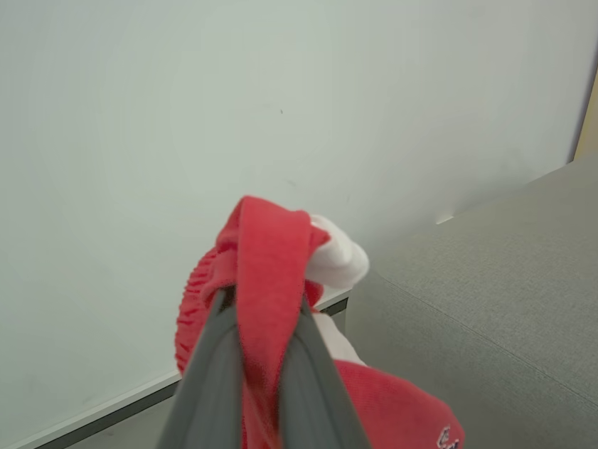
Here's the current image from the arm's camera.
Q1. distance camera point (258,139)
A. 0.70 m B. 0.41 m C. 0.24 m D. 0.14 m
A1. A.

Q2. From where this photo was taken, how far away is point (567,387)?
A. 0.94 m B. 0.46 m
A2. B.

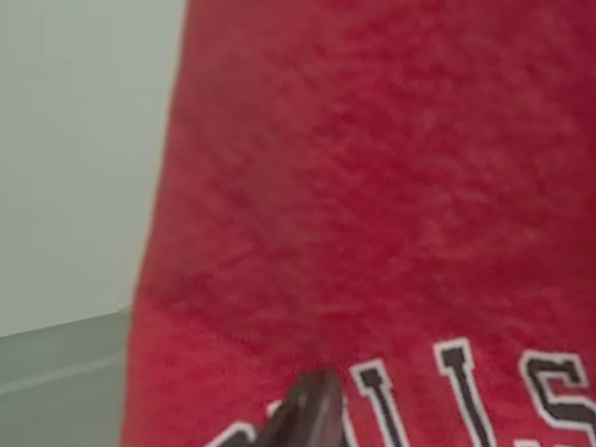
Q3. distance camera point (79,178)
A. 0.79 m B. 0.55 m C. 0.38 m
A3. A.

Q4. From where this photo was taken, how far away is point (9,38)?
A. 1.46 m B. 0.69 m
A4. B.

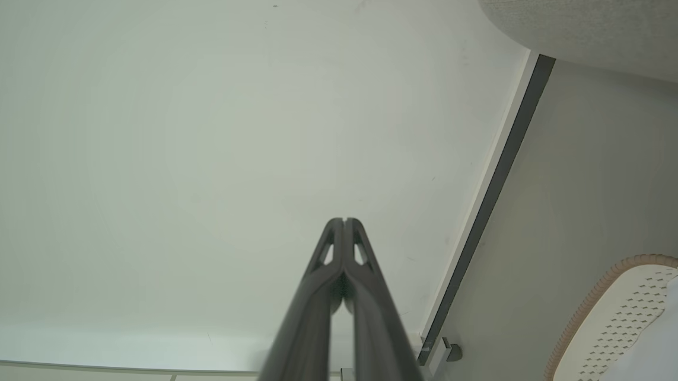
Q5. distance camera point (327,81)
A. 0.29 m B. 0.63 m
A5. B.

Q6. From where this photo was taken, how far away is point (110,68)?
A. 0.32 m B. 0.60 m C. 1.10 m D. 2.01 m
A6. B.

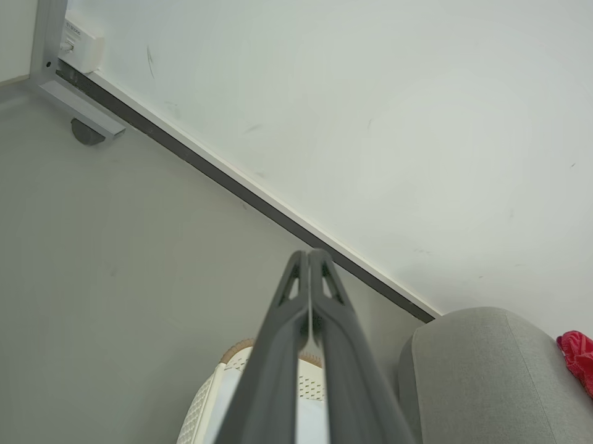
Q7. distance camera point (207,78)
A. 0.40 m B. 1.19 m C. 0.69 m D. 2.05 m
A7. C.

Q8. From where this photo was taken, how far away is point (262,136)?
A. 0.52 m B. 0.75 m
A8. B.

